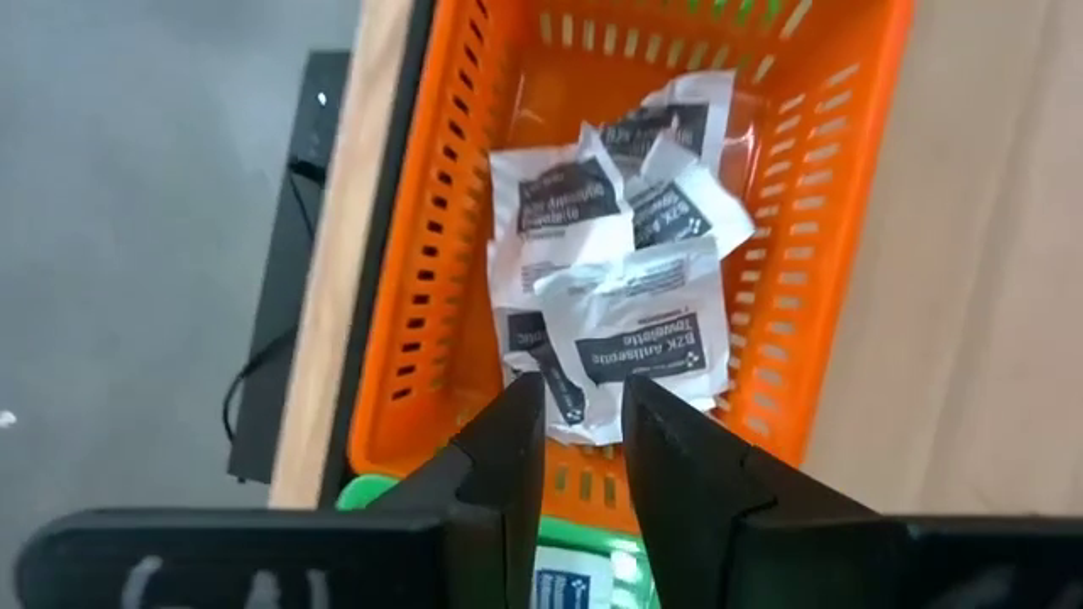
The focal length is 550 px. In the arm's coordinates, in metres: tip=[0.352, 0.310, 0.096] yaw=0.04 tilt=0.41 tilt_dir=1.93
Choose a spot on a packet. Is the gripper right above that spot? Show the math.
Packet: pixel (633, 310)
Spot straight below the gripper: (604, 378)
Error right in the picture ≈ 0.009 m
Error up in the picture ≈ 0.021 m
Picture right, in the arm's axes = (cos(yaw), sin(yaw)) = (cos(0.04), sin(0.04)) = (0.999, 0.040)
Picture up, in the arm's axes = (-sin(yaw), cos(yaw)) = (-0.040, 0.999)
Move = error right × picture right + error up × picture up = 0.009 × (0.999, 0.040) + 0.021 × (-0.040, 0.999) = (0.008, 0.021) m
New position = tip + move = (0.352, 0.310) + (0.008, 0.021) = (0.360, 0.331) m
Distance to move = √(0.008² + 0.021²) = 0.022 m
Lined up (within 0.02 m)? 0.022 ≥ 0.02, so no
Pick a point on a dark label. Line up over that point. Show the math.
Dark label: pixel (655, 352)
Spot straight below the gripper: (604, 378)
Error right in the picture ≈ 0.015 m
Error up in the picture ≈ 0.007 m
Picture right, in the arm's axes = (cos(yaw), sin(yaw)) = (cos(0.04), sin(0.04)) = (0.999, 0.040)
Picture up, in the arm's axes = (-sin(yaw), cos(yaw)) = (-0.040, 0.999)
Move = error right × picture right + error up × picture up = 0.015 × (0.999, 0.040) + 0.007 × (-0.040, 0.999) = (0.015, 0.008) m
New position = tip + move = (0.352, 0.310) + (0.015, 0.008) = (0.367, 0.318) m
Distance to move = √(0.015² + 0.008²) = 0.017 m
Lined up before the move (within 0.02 m)? 0.017 < 0.02, so yes
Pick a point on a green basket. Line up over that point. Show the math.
Green basket: pixel (562, 533)
Spot straight below the gripper: (604, 378)
Error right in the picture ≈ -0.010 m
Error up in the picture ≈ -0.037 m
Picture right, in the arm's axes = (cos(yaw), sin(yaw)) = (cos(0.04), sin(0.04)) = (0.999, 0.040)
Picture up, in the arm's axes = (-sin(yaw), cos(yaw)) = (-0.040, 0.999)
Move = error right × picture right + error up × picture up = -0.010 × (0.999, 0.040) + (-0.037) × (-0.040, 0.999) = (-0.009, -0.037) m
New position = tip + move = (0.352, 0.310) + (-0.009, -0.037) = (0.343, 0.273) m
Distance to move = √((-0.009)² + (-0.037)²) = 0.038 m
Lined up before the move (within 0.02 m)? 0.038 ≥ 0.02, so no
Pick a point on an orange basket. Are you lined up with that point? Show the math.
Orange basket: pixel (538, 65)
Spot straight below the gripper: (604, 378)
Error right in the picture ≈ -0.022 m
Error up in the picture ≈ 0.103 m
Picture right, in the arm's axes = (cos(yaw), sin(yaw)) = (cos(0.04), sin(0.04)) = (0.999, 0.040)
Picture up, in the arm's axes = (-sin(yaw), cos(yaw)) = (-0.040, 0.999)
Move = error right × picture right + error up × picture up = -0.022 × (0.999, 0.040) + 0.103 × (-0.040, 0.999) = (-0.026, 0.102) m
New position = tip + move = (0.352, 0.310) + (-0.026, 0.102) = (0.326, 0.412) m
Distance to move = √((-0.026)² + 0.102²) = 0.105 m
Lined up (within 0.02 m)? 0.105 ≥ 0.02, so no
